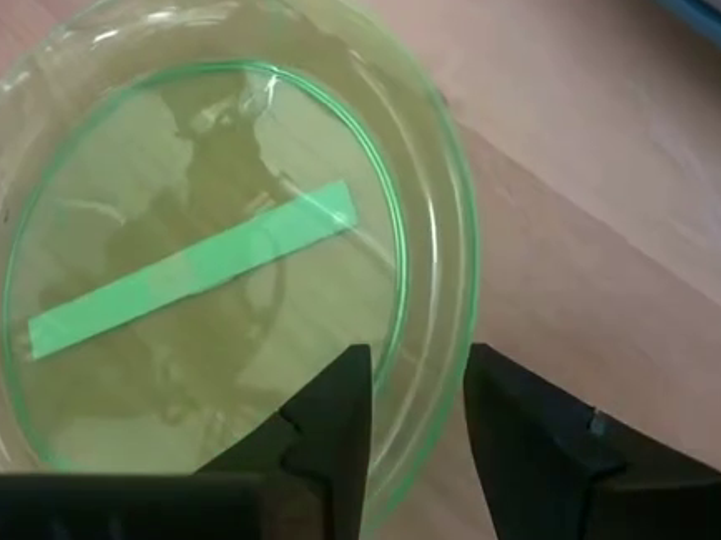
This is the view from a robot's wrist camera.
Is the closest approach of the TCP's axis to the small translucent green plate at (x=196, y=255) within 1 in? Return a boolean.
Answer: False
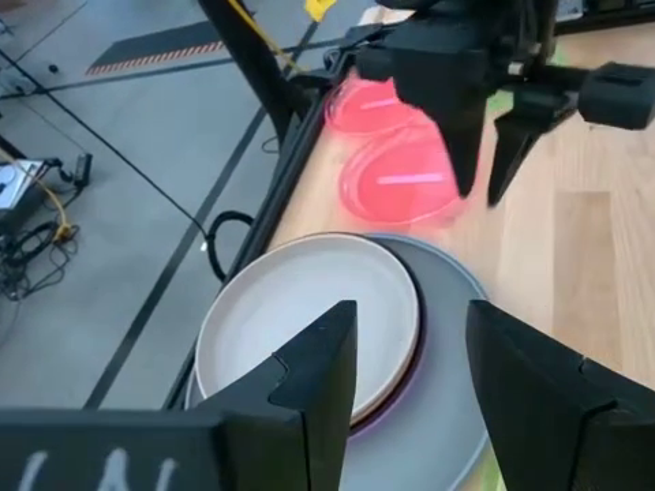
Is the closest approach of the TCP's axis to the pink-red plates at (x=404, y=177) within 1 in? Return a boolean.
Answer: False
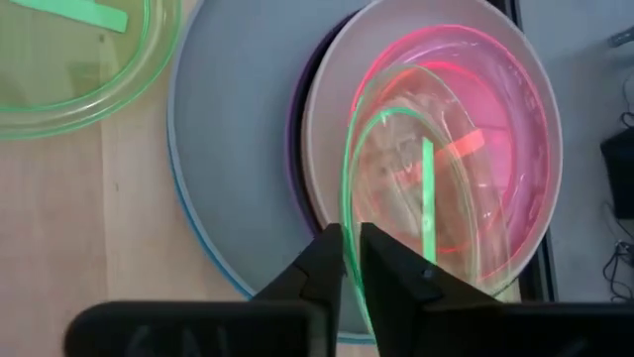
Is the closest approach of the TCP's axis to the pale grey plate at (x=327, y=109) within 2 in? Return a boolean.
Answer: True
